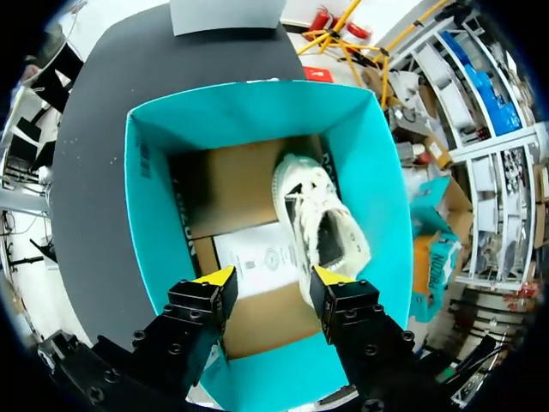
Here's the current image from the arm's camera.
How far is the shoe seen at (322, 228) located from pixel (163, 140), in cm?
24.2 cm.
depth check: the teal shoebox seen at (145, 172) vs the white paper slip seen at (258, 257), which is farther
The white paper slip.
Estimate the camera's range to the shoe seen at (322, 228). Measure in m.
0.240 m.
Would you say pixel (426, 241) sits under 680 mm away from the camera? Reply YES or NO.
NO.
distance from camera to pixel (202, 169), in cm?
27.0 cm.
